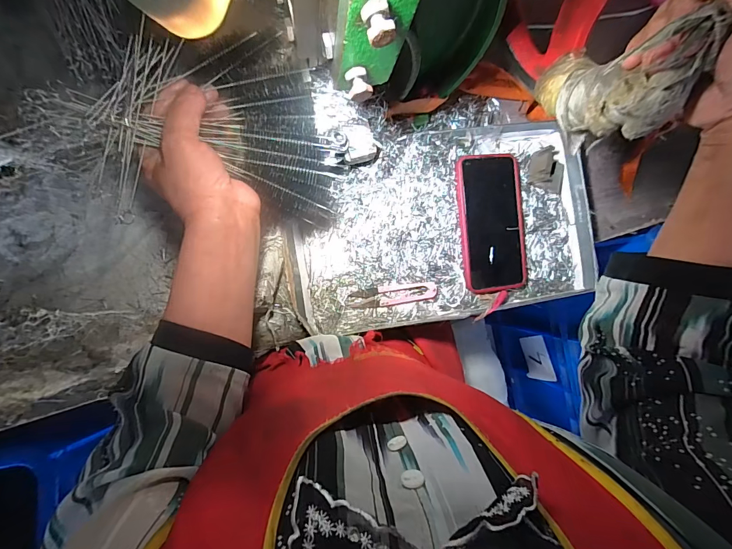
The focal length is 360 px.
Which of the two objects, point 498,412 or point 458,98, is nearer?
point 498,412

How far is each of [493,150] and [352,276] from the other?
0.784 ft

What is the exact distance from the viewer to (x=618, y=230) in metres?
0.476

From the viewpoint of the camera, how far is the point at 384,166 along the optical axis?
1.307 ft

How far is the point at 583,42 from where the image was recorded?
27.5 cm

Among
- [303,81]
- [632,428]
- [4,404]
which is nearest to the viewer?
[632,428]

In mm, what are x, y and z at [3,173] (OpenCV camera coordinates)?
(-363, -101, 362)

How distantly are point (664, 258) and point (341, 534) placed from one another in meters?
0.283

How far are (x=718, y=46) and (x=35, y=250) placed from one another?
0.556 meters

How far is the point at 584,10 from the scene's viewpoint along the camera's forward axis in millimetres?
263

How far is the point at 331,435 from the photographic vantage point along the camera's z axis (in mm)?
221

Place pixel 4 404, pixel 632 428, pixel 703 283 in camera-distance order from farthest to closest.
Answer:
pixel 4 404 → pixel 632 428 → pixel 703 283

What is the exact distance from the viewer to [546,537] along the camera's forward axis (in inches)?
6.70

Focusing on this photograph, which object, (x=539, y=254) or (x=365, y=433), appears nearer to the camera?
(x=365, y=433)

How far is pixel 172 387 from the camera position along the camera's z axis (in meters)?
0.262

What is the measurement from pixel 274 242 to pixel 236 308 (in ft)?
0.370

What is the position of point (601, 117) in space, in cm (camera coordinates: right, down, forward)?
(16.9, -11.2, 25.8)

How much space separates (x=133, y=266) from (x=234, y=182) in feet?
0.607

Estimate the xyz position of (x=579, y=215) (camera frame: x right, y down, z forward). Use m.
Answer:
(0.265, -0.073, 0.447)

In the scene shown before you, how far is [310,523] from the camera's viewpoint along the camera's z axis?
155 mm

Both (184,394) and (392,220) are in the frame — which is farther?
(392,220)

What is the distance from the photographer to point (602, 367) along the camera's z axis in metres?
0.323

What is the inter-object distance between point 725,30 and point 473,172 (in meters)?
0.247
